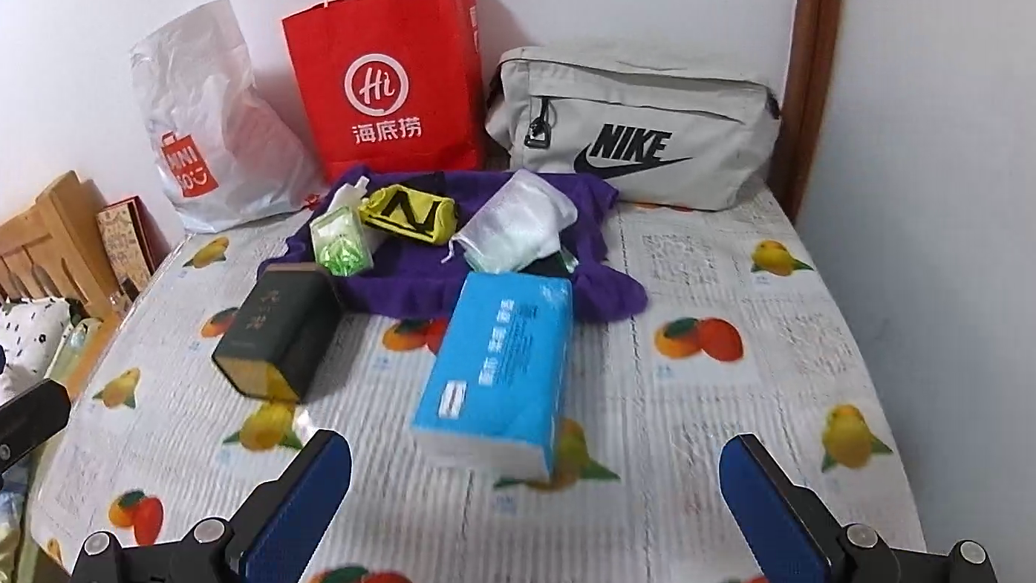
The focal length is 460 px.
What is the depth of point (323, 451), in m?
0.097
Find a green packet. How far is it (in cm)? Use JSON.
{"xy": [339, 242], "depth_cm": 44.2}
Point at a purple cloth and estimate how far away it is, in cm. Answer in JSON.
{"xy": [408, 282], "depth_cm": 40.6}
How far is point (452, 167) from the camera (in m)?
0.585
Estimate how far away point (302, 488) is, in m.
0.083
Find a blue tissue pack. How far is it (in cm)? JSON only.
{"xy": [487, 413], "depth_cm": 28.4}
